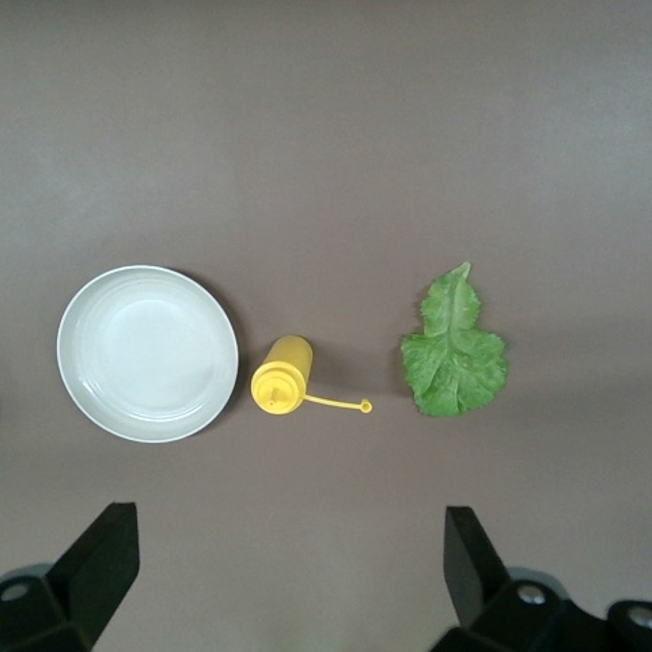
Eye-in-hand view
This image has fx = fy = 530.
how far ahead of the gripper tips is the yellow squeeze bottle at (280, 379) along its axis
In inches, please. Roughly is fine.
around 11 in
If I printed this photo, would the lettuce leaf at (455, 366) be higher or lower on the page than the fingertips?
higher
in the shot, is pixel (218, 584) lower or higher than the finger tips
lower
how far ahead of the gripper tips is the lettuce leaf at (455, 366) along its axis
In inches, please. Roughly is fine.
around 16 in
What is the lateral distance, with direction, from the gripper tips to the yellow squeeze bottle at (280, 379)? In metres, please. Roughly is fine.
left: 0.03 m
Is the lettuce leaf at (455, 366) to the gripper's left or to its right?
right
